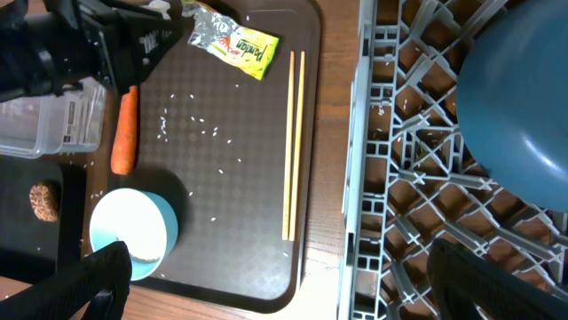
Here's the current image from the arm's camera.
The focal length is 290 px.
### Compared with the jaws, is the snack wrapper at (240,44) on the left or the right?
left

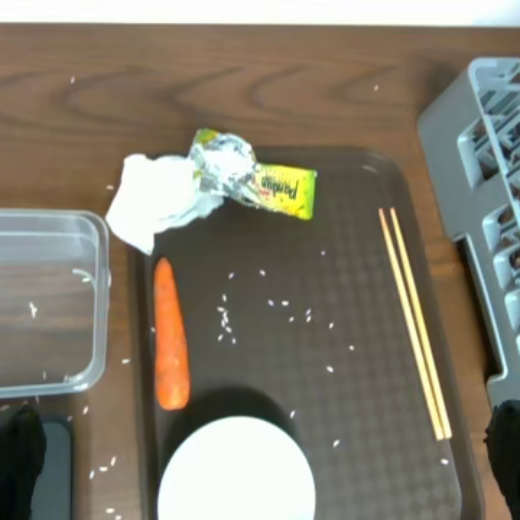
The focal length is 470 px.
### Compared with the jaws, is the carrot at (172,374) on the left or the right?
left

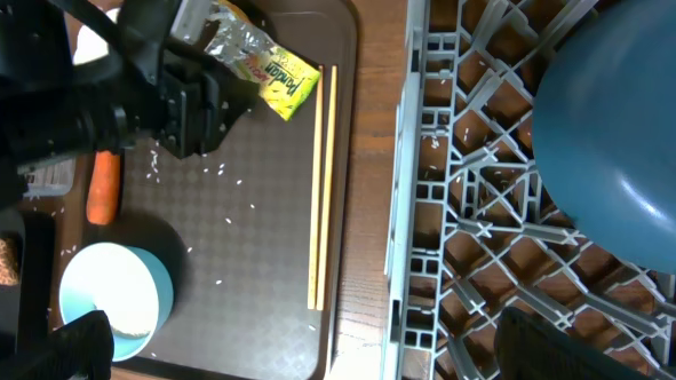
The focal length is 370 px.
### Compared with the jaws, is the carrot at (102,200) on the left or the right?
left

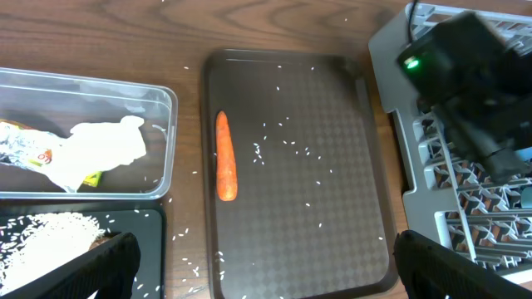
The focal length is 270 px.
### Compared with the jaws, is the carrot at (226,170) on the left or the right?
left

